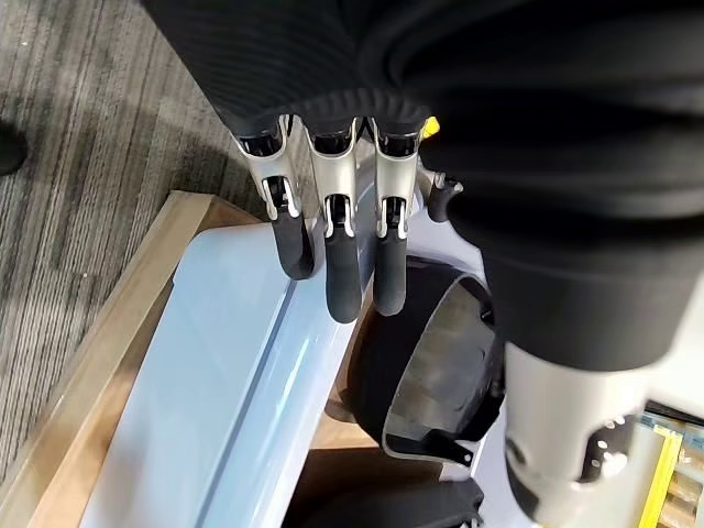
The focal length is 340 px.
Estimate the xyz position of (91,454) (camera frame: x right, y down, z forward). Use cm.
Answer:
(-27.7, 17.7, 35.7)

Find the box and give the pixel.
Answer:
(221, 362)

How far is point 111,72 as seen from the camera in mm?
471

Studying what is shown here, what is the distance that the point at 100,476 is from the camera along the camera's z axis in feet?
1.159

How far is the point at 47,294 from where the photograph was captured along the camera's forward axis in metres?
0.469

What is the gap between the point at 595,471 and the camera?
0.067 metres

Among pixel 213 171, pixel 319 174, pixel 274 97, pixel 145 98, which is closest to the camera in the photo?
pixel 274 97

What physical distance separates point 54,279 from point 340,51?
0.584 meters

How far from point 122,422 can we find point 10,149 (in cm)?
35.6

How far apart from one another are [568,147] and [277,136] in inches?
3.40

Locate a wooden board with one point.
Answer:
(99,362)

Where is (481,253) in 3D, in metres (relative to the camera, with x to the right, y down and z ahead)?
(0.023, -0.006, 0.065)

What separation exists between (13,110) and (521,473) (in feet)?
2.064

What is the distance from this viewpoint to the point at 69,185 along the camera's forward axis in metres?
0.463

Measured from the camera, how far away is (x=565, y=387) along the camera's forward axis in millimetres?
61

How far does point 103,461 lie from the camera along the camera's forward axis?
0.362 metres

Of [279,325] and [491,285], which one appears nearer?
[491,285]

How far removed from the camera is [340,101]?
0.243ft

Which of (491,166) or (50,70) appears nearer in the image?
(491,166)
